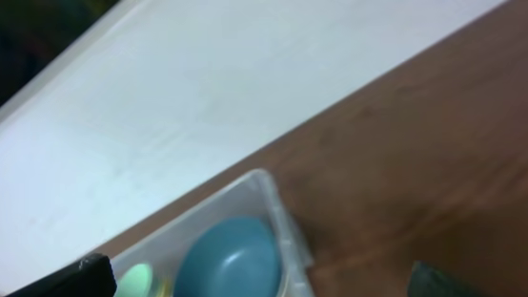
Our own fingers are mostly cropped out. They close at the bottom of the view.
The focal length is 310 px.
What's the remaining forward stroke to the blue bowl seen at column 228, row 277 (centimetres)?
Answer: 27.8
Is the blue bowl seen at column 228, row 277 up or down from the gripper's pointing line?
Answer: down
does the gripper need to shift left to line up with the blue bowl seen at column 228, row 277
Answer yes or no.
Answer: yes
